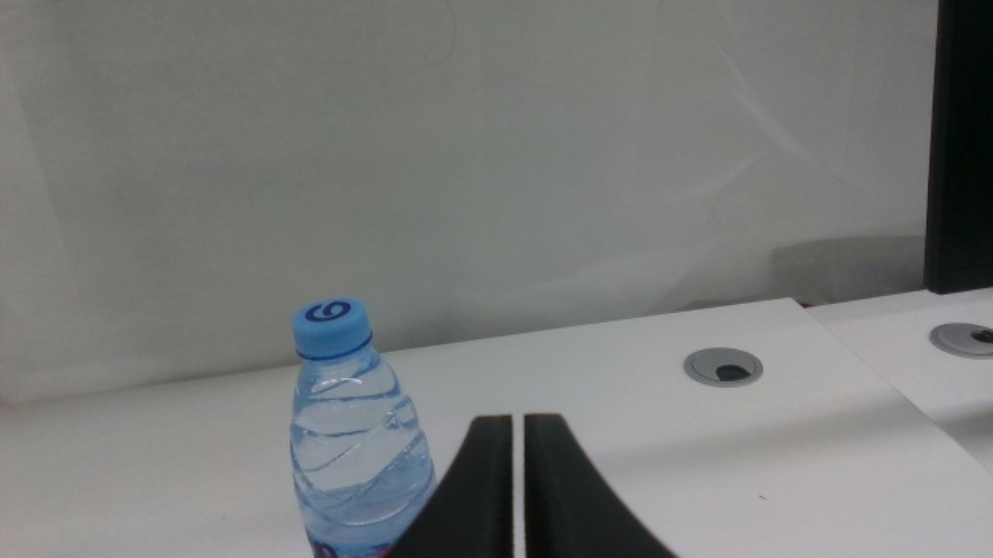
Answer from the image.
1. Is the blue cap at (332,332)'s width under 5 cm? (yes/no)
Yes.
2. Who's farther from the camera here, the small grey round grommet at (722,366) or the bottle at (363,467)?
The small grey round grommet.
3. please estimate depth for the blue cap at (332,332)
27.4 cm.
